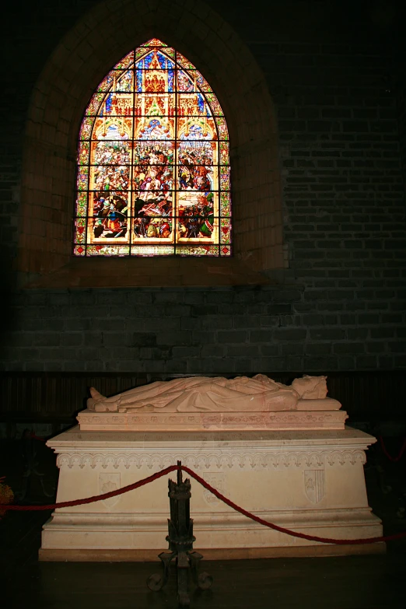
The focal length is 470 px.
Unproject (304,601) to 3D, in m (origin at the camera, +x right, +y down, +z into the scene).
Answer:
(0.51, 1.48, 2.33)

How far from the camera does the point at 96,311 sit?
6320 mm

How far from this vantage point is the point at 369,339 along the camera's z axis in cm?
634

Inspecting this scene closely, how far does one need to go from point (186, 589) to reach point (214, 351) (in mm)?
4071

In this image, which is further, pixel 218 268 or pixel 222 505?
pixel 218 268

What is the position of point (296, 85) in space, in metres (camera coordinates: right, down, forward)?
(1.35, -3.15, 6.71)

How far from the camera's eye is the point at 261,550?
282 centimetres

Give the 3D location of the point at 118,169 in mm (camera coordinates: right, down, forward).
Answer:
(-1293, -2062, 7133)

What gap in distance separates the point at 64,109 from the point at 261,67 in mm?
2973

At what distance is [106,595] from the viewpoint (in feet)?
7.80

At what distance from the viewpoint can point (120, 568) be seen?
2676 mm

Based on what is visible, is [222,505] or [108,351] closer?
[222,505]

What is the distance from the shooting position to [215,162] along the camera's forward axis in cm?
726

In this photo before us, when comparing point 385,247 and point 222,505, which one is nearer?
point 222,505

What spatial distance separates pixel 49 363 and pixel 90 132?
11.9ft

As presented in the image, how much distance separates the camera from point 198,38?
23.2ft

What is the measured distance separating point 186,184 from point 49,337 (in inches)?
120

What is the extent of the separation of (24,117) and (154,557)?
6.05 meters

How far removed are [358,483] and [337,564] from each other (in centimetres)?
51

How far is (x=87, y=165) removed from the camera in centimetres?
716

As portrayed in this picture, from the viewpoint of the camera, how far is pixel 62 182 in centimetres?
693
